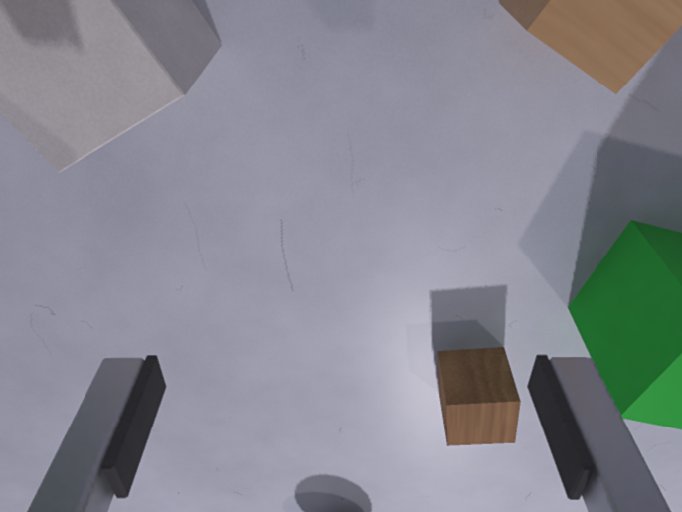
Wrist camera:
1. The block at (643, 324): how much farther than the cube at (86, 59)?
Close to 6 cm.
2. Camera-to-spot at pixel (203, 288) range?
Roughly 21 cm from the viewpoint.
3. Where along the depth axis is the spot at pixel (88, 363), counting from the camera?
24 cm.
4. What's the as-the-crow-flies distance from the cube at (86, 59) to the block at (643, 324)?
It comes to 18 cm.
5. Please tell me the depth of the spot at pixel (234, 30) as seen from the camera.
Around 15 cm.
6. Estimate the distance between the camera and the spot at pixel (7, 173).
Roughly 18 cm.
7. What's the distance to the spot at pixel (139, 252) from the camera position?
Depth: 20 cm.
